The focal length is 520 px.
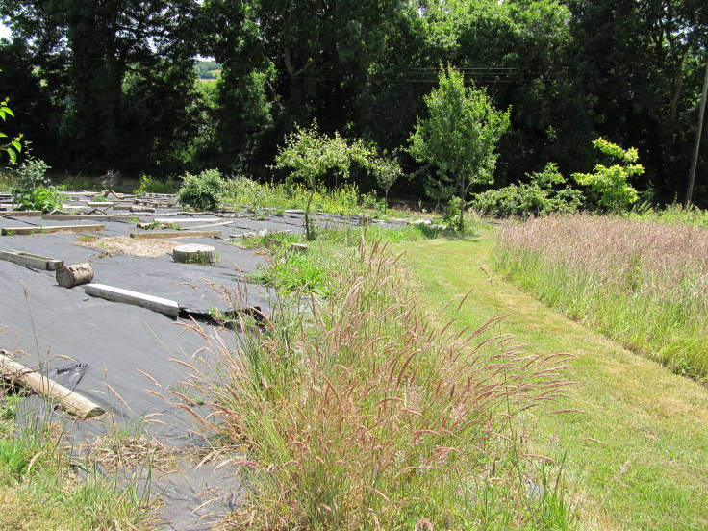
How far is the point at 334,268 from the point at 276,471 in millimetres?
3629

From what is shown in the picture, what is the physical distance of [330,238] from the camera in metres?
10.3

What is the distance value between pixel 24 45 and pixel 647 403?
1170 inches

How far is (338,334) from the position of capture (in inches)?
104

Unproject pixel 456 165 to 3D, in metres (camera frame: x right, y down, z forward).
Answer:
(2.92, -2.84, 14.75)

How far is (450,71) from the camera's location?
47.5 feet

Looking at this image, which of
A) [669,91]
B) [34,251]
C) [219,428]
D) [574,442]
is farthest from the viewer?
[669,91]

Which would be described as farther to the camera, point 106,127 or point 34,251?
point 106,127

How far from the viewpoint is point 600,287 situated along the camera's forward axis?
6.41m

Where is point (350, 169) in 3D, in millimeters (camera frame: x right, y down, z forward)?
(-160, -4555, 24609)

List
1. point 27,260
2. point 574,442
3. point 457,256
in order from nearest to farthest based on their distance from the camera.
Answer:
point 574,442 → point 27,260 → point 457,256

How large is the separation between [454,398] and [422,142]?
13276 mm

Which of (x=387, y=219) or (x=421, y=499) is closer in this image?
(x=421, y=499)

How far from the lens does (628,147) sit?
936 inches

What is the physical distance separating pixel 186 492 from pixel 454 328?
376cm

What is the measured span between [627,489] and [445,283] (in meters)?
5.27

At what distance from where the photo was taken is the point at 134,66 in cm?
2641

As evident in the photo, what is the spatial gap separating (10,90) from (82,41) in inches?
179

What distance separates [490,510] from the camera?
2.30m

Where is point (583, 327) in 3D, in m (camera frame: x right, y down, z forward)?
(2.69, 0.73, 6.06)

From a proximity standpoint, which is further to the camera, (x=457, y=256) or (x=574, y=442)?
(x=457, y=256)

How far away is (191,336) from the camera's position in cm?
462

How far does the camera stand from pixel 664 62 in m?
22.9
